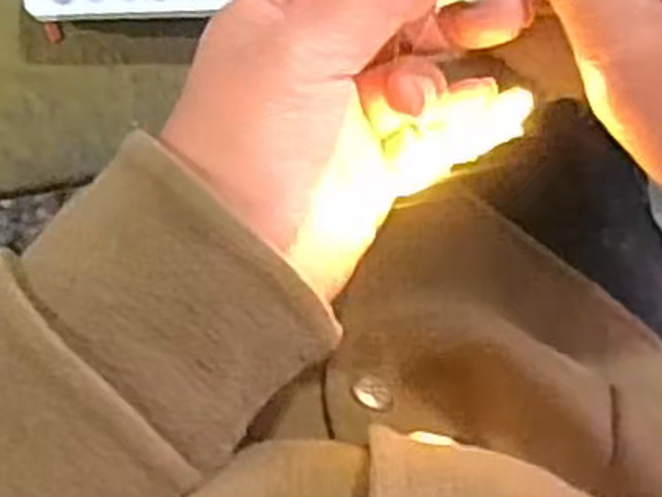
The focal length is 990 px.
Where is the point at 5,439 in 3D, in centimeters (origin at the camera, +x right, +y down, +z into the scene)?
(-7.6, 4.5, 22.9)

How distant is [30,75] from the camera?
34.5 cm

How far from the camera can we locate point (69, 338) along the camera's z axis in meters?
0.231

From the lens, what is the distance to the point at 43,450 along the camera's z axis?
0.748 ft

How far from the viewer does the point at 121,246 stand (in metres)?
0.236

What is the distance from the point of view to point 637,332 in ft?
1.621

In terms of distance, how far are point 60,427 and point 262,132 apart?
84 mm

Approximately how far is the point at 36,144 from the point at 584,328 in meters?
0.271

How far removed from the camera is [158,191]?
9.31 inches

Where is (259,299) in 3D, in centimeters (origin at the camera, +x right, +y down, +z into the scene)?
(-1.8, 1.2, 24.3)

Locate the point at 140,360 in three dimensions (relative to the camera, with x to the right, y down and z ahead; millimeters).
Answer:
(-46, 27, 235)

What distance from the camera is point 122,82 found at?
345mm

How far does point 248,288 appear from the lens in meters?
0.240

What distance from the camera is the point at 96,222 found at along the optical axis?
242 millimetres

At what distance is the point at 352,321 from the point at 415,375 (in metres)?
0.033
